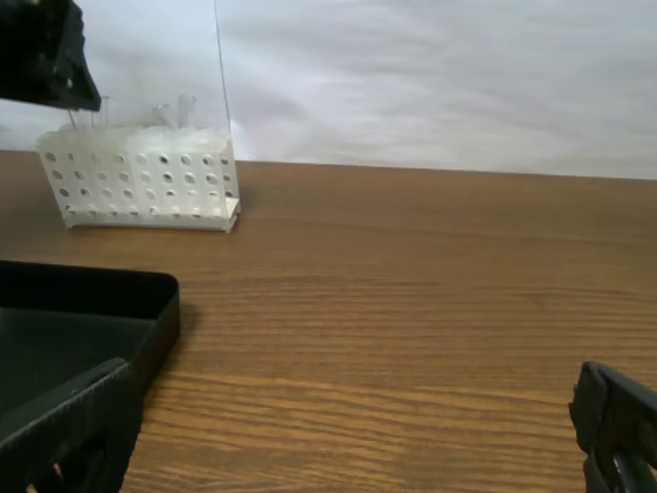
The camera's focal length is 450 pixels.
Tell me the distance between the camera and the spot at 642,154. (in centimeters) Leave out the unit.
57.1

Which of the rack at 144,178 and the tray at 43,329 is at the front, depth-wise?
tray

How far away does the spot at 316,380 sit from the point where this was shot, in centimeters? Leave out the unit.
31.1

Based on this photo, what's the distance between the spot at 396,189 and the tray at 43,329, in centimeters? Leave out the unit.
39.2

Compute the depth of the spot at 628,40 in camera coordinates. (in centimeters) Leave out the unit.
49.9

